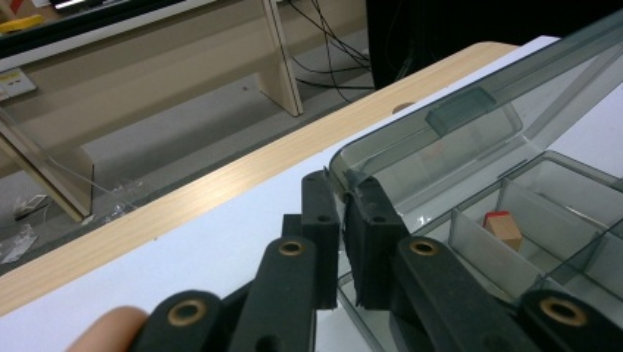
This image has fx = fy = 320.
The distance between the lens and the block at [504, 226] is 202 millimeters.
The width of the block at [504, 226] is 25 millimeters.
